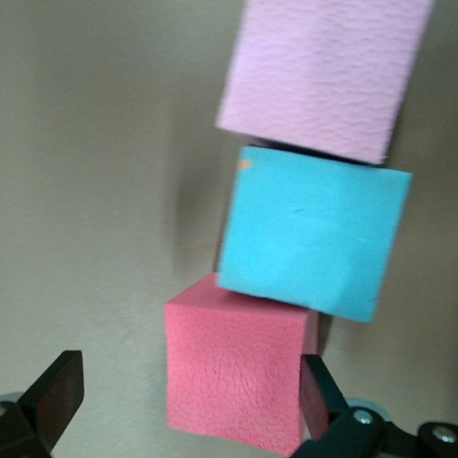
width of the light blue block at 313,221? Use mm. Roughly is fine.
Something like 62 millimetres.
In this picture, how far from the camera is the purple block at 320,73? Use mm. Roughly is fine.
Looks like 129 millimetres.
